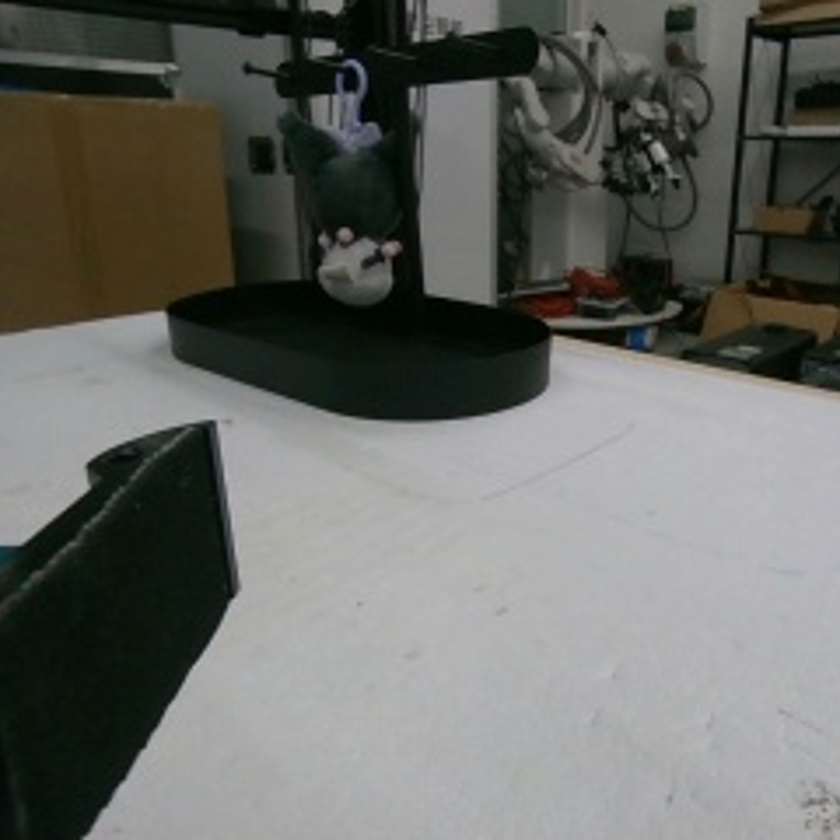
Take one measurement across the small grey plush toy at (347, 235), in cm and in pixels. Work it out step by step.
Real size ≈ 11.0 cm
Edge pixels: (337, 132), (355, 303)
Apparent size = √((355 - 337)² + (303 - 132)²) = 172 px
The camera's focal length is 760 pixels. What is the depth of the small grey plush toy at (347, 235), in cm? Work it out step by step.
Distance from the camera = focal length × real size / apparent size = 760 × 11.0 / 172 = 48.6 cm
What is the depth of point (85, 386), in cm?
45.3
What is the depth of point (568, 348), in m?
0.543
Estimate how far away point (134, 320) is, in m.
0.620
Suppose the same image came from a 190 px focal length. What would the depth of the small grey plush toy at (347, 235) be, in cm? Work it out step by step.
Distance from the camera = focal length × real size / apparent size = 190 × 11.0 / 172 = 12.2 cm
